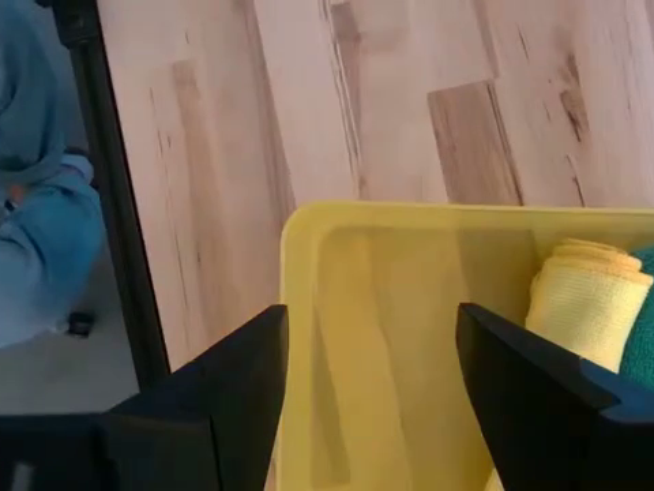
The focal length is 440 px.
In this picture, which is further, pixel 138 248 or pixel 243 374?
pixel 138 248

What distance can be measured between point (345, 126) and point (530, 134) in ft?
0.334

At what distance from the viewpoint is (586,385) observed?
0.210 ft

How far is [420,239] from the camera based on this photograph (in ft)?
0.788

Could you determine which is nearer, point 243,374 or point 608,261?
point 243,374

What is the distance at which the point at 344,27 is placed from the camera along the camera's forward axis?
249 millimetres

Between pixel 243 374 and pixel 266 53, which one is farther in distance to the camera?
pixel 266 53

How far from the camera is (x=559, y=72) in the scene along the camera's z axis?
0.792ft

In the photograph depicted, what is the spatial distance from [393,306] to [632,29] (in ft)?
0.661

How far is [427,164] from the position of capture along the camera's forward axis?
0.242 meters

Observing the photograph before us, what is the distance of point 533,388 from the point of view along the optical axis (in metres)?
0.071

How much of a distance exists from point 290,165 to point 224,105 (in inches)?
2.02

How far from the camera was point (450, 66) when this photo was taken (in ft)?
0.804

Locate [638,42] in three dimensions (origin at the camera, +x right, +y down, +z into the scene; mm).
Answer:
(171, -111, 239)

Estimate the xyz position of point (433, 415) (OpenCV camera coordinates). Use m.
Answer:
(0.058, 0.092, 0.237)

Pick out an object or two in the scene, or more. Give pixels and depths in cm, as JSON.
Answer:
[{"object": "rolled yellow towel", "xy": [581, 300], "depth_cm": 20.1}]

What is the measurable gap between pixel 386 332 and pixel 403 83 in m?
0.138

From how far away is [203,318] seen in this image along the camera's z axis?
24.2cm
